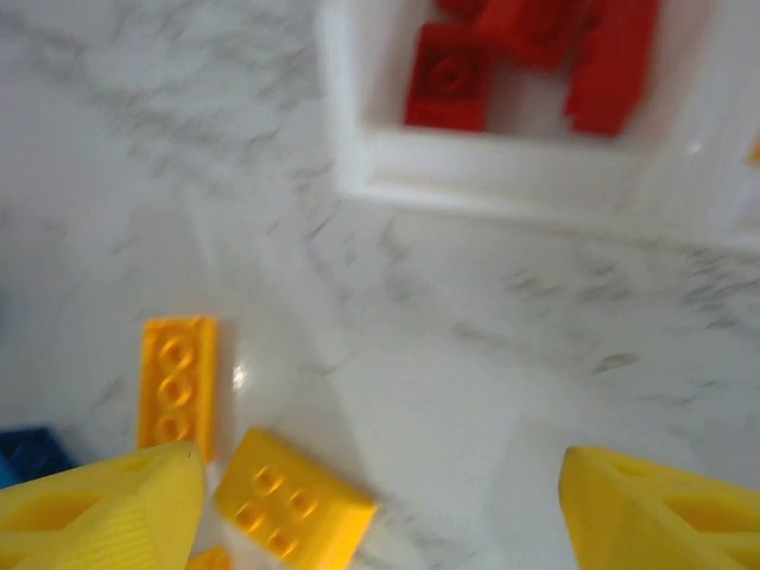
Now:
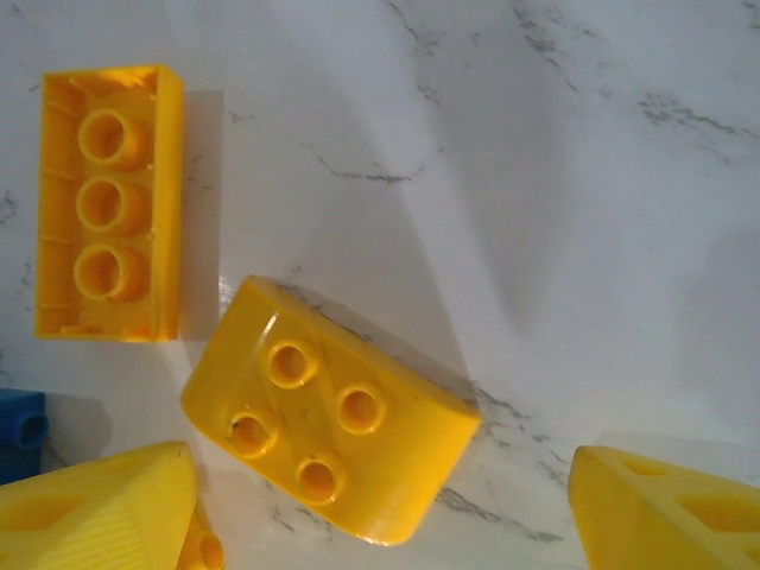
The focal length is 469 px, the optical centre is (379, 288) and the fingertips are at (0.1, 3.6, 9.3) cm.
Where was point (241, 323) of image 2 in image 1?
[244, 455]
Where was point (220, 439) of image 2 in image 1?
[233, 522]
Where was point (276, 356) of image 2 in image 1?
[261, 475]
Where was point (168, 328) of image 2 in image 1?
[206, 456]
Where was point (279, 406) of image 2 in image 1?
[262, 503]
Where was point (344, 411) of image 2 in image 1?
[294, 505]
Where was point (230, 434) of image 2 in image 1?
[238, 518]
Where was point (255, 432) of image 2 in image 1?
[250, 518]
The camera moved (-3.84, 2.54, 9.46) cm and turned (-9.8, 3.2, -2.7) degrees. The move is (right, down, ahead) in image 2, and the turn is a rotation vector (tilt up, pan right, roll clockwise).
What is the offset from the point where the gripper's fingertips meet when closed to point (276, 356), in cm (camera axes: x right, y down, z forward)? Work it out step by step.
In image 1: (261, 475)
Lens distortion: small
Without the rotation = (261, 475) rotated by (9.8, -3.2, 2.7) degrees = (233, 383)
Disparity in x = 233 - 276 = -43 px
Pixels from centre = 233 - 379 = -146 px
Depth = (focal length * move right - pixels from centre * move ahead) / disparity = (469 * (-3.84) - (-146) * 9.46) / (-43) = (-1800.96 - (-1381.16)) / (-43) = -419.8 / (-43) = 9.8 cm
Right of the camera = (x - centre x) * depth / focal length = (276 - 379) * 9.8 / 469 = -2.2 cm
Down from the camera = (y - centre y) * depth / focal length = (356 - 288) * 9.8 / 469 = 1.4 cm
Offset = (right, down, depth) - fingertips = (-2.2, 1.4, 9.8) - (0.1, 3.6, 9.3) = (-2.3, -2.2, 0.5) cm
If I closed now, would that point be between the fingertips? no
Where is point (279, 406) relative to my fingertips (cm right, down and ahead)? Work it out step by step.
In image 1: (262, 503)
Lens distortion: small
Without the rotation = (262, 503) rotated by (9.8, -3.2, 2.7) degrees = (234, 409)
Disparity in x = 234 - 279 = -45 px
Pixels from centre = 234 - 379 = -145 px
Depth = (focal length * move right - pixels from centre * move ahead) / disparity = (469 * (-3.84) - (-145) * 9.46) / (-45) = (-1800.96 - (-1371.7)) / (-45) = -429.26 / (-45) = 9.5 cm
Right of the camera = (x - centre x) * depth / focal length = (279 - 379) * 9.5 / 469 = -2.0 cm
Down from the camera = (y - centre y) * depth / focal length = (406 - 288) * 9.5 / 469 = 2.4 cm
Offset = (right, down, depth) - fingertips = (-2.0, 2.4, 9.5) - (0.1, 3.6, 9.3) = (-2.1, -1.2, 0.2) cm
If I closed now, would that point be between the fingertips? maybe
